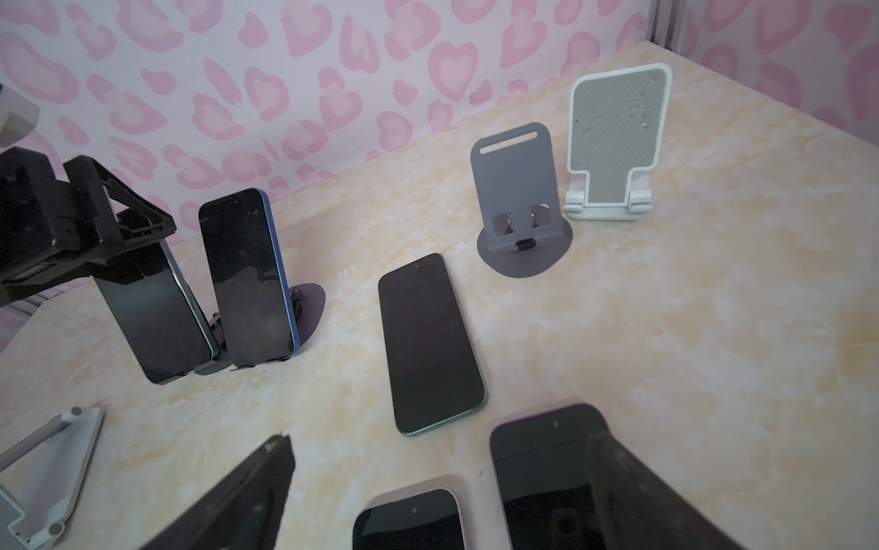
**Question:** left or right for the purple stand at 309,305
**Answer:** left

**Question:** Tell me whether the jaws would still fall short of the dark phone at 152,314 once pushed 31cm along their axis. Return a boolean.
**Answer:** false

**Question:** How much do the fingers need to go left or right to get in line with the dark phone at 152,314?
**Answer:** left: 25.9cm

